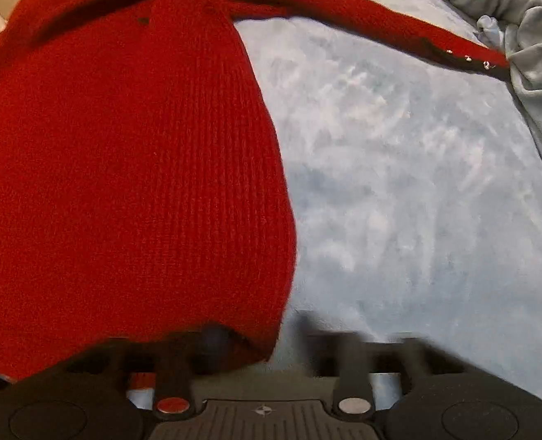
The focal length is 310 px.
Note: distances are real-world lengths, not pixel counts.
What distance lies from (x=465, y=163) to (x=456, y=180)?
1.06 inches

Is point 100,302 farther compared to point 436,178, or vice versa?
point 436,178

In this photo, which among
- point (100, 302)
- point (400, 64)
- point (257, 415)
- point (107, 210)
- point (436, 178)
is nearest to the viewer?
point (257, 415)

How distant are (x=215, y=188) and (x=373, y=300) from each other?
0.121 metres

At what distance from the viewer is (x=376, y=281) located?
193mm

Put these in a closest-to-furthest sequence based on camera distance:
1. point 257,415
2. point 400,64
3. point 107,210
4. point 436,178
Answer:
point 257,415 → point 107,210 → point 436,178 → point 400,64

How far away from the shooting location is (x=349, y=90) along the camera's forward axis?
0.880ft

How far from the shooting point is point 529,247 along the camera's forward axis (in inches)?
8.12

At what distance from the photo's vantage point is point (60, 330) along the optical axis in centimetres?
14.3

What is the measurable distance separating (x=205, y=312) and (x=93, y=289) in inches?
2.79

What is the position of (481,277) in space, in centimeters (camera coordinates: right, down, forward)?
(16.2, 4.0, 19.5)

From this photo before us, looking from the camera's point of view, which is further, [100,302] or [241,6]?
[241,6]

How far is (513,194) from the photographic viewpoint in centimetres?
22.8

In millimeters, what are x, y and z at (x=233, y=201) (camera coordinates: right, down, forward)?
(-21, -10, 175)

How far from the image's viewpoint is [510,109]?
28.1 centimetres

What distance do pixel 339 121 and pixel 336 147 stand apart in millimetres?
29

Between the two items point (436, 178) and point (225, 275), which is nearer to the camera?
point (225, 275)

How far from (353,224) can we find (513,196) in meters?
0.175

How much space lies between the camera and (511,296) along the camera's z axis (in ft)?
0.618

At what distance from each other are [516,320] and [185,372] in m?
0.248

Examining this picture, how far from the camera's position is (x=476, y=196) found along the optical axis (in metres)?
0.224

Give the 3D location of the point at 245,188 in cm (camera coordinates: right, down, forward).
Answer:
(-1.5, -1.8, 18.0)

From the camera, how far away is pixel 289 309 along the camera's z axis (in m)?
0.185
